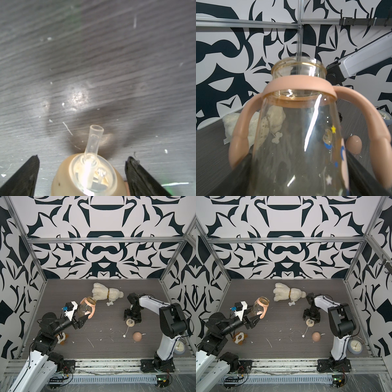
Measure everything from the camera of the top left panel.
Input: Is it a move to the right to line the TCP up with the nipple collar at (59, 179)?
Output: Nope.
